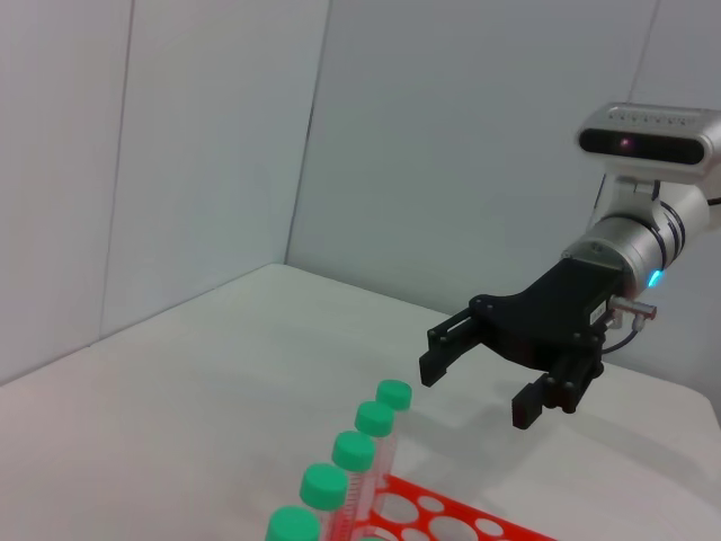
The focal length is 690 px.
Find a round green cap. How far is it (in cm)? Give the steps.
Pixel: (374, 417)
Opposite edges: (356, 414), (392, 423)
Size in the image = √((392 - 356)² + (423 - 414)²) = 37 px
True size ≈ 2.0 cm
Distance from the camera = focal length × true size / size in the image = 690 × 2.0 / 37 = 37.3 cm
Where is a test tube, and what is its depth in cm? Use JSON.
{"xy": [354, 450], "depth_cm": 33.5}
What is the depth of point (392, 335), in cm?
81.0
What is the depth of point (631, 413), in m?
0.745
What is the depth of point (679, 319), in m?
0.860
